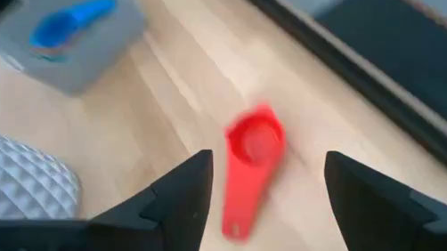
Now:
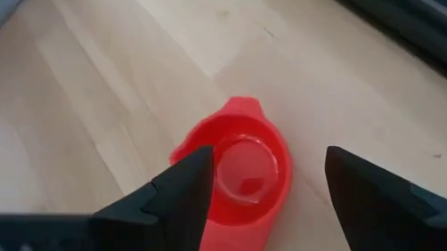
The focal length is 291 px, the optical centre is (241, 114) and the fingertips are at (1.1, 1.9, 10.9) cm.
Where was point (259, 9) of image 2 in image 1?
[274, 60]
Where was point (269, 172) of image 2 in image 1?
[273, 144]
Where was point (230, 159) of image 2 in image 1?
[253, 137]
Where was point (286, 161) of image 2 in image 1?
[283, 139]
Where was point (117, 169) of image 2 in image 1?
[186, 141]
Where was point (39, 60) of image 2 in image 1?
[140, 79]
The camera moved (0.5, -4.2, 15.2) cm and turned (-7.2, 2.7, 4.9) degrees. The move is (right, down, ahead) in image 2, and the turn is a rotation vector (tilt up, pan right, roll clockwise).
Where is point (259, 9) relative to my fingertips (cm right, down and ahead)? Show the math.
In image 1: (274, 60)
Lens distortion: small
Corrected for the turn = (274, 60) rotated by (7.2, -2.7, -4.9) degrees = (255, 19)
Disparity in y = 19 − 9 = 10 px
Pixels from centre = 19 − 114 = -95 px
Depth = (focal length × move down − pixels from centre × move ahead) ÷ disparity = (291 × (-4.2) − (-95) × 15.2) ÷ 10 = (-1222.2 − (-1444)) ÷ 10 = 221.8 ÷ 10 = 22.2 cm
Right of the camera = (x − centre x) × depth ÷ focal length = (259 − 241) × 22.2 ÷ 291 = 1.4 cm
Down from the camera = (y − centre y) × depth ÷ focal length = (9 − 114) × 22.2 ÷ 291 = -8.0 cm
From the fingertips = (right, down, depth) − fingertips = (1.4, -8.0, 22.2) − (1.1, 1.9, 10.9) = (0.3, -9.9, 11.3) cm
Between the fingers? no
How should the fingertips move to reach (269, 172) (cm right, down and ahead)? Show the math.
In image 1: (273, 144)
Lens distortion: small
Corrected for the turn = (273, 144) rotated by (7.2, -2.7, -4.9) degrees = (260, 105)
Disparity in y = 105 − 172 = -67 px
Pixels from centre = 105 − 114 = -9 px
Depth = (focal length × move down − pixels from centre × move ahead) ÷ disparity = (291 × (-4.2) − (-9) × 15.2) ÷ (-67) = (-1222.2 − (-136.8)) ÷ (-67) = -1085.4 ÷ (-67) = 16.2 cm
Right of the camera = (x − centre x) × depth ÷ focal length = (269 − 241) × 16.2 ÷ 291 = 1.6 cm
Down from the camera = (y − centre y) × depth ÷ focal length = (172 − 114) × 16.2 ÷ 291 = 3.2 cm
From the fingertips = (right, down, depth) − fingertips = (1.6, 3.2, 16.2) − (1.1, 1.9, 10.9) = (0.5, 1.3, 5.3) cm
Between the fingers? no
